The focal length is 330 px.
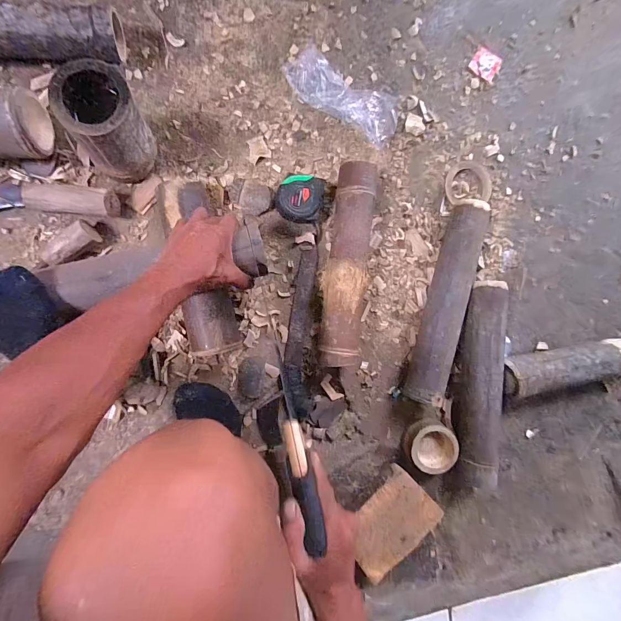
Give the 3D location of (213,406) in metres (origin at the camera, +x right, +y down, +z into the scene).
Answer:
(-0.169, 0.168, 0.581)

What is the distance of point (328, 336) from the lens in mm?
560

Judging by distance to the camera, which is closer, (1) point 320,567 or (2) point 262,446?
(1) point 320,567

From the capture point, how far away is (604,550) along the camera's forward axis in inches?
25.97

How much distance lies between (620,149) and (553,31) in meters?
0.271

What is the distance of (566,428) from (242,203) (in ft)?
2.533

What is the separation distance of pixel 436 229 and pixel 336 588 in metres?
0.575

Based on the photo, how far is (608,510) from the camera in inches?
26.48

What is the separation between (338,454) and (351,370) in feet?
0.506

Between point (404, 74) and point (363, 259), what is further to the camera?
point (404, 74)

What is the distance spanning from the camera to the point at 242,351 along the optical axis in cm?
59.0

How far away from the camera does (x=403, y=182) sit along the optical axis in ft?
2.093

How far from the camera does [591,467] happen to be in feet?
2.230

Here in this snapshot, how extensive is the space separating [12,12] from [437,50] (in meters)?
0.685

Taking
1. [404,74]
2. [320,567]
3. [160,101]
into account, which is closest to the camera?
[320,567]

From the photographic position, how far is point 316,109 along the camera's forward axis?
608 millimetres

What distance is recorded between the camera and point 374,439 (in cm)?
62.3

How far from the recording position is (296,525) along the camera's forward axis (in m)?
0.361

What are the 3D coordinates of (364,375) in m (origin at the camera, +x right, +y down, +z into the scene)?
(0.102, 0.123, 0.625)

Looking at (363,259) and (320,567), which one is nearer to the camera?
(320,567)

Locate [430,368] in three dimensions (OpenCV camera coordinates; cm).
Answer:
(20.6, 10.0, 57.6)

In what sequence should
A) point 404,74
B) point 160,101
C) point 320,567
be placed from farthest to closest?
point 404,74 → point 160,101 → point 320,567

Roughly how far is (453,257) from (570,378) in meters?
0.321
